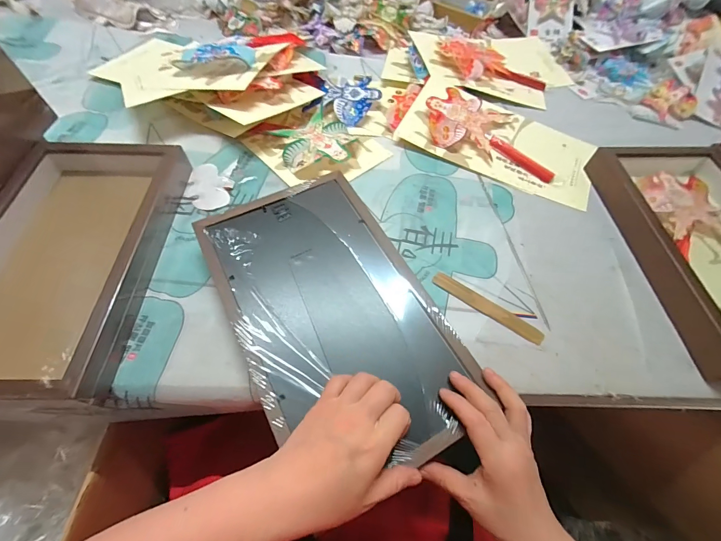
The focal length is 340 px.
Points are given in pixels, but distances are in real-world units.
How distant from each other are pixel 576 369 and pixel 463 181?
30.8cm

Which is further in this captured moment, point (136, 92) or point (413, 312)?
point (136, 92)

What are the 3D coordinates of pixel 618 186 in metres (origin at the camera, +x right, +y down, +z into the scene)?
(0.392, -0.128, 0.504)

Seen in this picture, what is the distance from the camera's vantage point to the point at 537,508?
0.27 meters

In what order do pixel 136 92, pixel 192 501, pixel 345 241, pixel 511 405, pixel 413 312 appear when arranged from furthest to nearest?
pixel 136 92 → pixel 345 241 → pixel 413 312 → pixel 511 405 → pixel 192 501

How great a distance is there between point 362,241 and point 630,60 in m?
0.79

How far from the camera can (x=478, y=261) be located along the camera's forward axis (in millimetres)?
455

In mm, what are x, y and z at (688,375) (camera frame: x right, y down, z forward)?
(375, 120, 378)

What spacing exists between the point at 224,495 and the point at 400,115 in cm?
58.3

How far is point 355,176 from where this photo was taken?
1.738 ft

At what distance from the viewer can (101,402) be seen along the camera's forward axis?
1.183 ft

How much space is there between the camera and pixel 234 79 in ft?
1.75

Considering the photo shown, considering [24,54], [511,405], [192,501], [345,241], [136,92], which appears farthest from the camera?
[24,54]

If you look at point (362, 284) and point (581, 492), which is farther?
point (581, 492)

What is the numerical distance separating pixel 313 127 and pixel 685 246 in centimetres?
57.7

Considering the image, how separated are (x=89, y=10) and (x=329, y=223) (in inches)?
34.46

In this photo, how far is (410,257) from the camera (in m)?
0.46

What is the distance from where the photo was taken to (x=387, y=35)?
73.9 centimetres

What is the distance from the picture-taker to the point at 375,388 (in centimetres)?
28.9

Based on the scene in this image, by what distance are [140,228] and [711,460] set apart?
791 mm

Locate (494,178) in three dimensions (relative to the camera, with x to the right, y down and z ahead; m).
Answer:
(0.215, -0.148, 0.540)

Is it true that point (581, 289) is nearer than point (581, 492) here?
Yes

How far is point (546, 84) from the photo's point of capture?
684 millimetres
